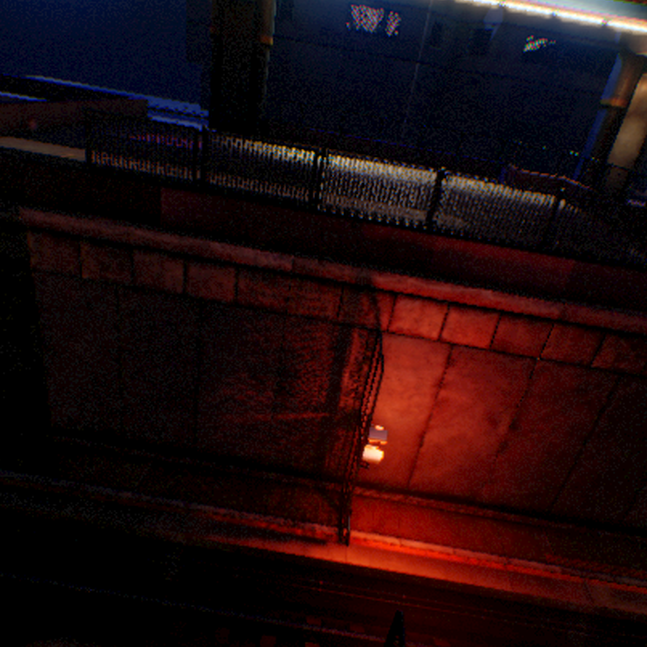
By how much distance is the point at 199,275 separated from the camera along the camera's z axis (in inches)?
469

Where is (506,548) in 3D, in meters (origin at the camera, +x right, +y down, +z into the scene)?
(4.79, 5.92, 12.90)

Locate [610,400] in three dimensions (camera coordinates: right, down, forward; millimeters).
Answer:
(6994, 1935, 12507)

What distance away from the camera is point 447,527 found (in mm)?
13257

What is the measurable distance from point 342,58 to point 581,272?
33.9m

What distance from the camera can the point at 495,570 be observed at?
12.1 meters

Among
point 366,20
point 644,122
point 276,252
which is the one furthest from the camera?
point 366,20

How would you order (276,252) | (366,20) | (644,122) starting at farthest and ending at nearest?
(366,20) → (644,122) → (276,252)

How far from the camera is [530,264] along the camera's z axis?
11.5 metres

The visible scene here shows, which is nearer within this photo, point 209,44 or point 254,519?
point 254,519

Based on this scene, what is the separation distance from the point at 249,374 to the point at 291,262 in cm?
319

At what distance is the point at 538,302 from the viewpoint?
11.5 metres

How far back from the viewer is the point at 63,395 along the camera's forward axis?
1348cm

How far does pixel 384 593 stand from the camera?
1173cm

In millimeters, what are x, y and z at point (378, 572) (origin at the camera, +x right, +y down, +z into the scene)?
(1305, 5991, 11693)

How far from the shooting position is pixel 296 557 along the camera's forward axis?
11679 mm

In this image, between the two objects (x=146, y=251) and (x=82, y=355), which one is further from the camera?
(x=82, y=355)

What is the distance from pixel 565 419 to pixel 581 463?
1504mm

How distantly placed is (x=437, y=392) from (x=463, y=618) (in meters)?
5.57

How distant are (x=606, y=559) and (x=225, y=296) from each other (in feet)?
39.3

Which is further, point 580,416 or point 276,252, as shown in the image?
point 580,416

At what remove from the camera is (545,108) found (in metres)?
40.7

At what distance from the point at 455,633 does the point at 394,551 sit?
2.48 meters
